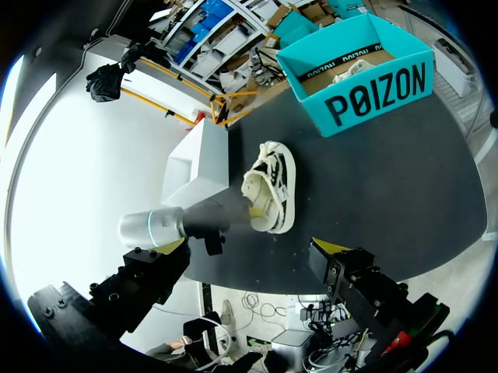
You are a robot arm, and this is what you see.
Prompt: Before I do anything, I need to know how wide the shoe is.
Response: Just about 13.5 cm.

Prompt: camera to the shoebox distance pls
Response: Close to 22.4 cm.

